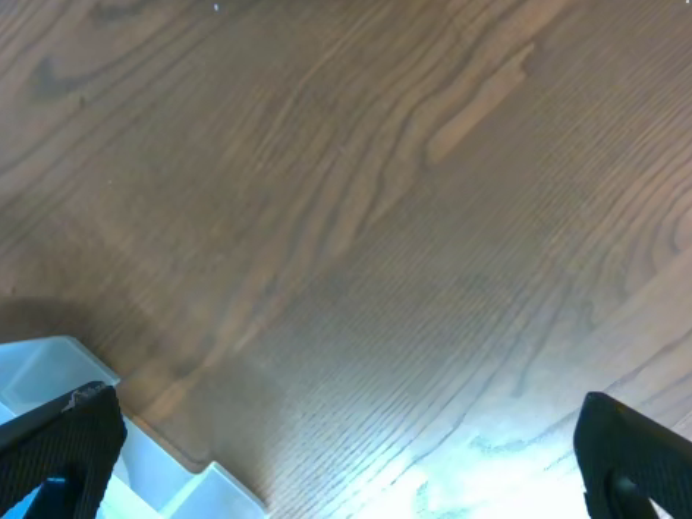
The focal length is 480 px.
How far is the fingertip position from the container located at 9,380? I need it in centimeters. Use a full sentence. Right now, the container located at 9,380 is 31.0 cm from the gripper tips.
